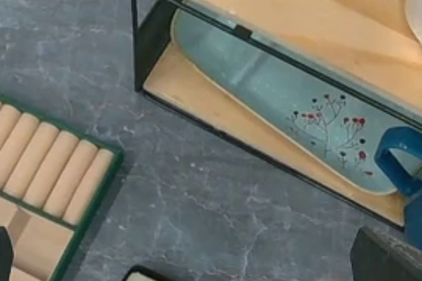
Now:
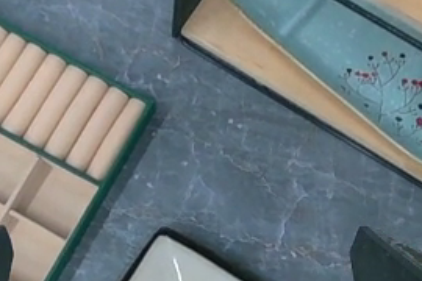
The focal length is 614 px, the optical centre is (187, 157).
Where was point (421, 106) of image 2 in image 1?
[362, 141]
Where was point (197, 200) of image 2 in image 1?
[166, 239]
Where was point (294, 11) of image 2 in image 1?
[243, 63]
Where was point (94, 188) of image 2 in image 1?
[70, 232]
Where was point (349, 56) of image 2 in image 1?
[295, 100]
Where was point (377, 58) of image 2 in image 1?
[320, 100]
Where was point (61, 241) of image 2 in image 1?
out of view
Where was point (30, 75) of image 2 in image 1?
[7, 133]
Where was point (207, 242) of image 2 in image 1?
[177, 277]
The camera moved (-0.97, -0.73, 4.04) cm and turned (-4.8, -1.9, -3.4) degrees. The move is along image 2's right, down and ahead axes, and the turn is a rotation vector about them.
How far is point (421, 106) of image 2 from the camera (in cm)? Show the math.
Same point in image 1: (362, 141)
Lens distortion: small
With the camera's turn undone = (362, 141) rotated by (4.8, 1.9, 3.4) degrees = (387, 100)
Parallax in x = 387 − 421 = -34 px
Pixels from centre = 387 − 187 = 200 px
Depth = (focal length × move right − pixels from centre × move ahead) / parallax = (614 × (-0.97) − 200 × 4.04) / (-34) = (-595.58 − 808) / (-34) = -1403.58 / (-34) = 41.3 cm
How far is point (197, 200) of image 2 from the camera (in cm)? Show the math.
Same point in image 1: (166, 239)
Lens distortion: small
With the camera's turn undone = (166, 239) rotated by (4.8, 1.9, 3.4) degrees = (183, 186)
Parallax in x = 183 − 197 = -14 px
Pixels from centre = 183 − 187 = -4 px
Depth = (focal length × move right − pixels from centre × move ahead) / parallax = (614 × (-0.97) − (-4) × 4.04) / (-14) = (-595.58 − (-16.16)) / (-14) = -579.42 / (-14) = 41.4 cm
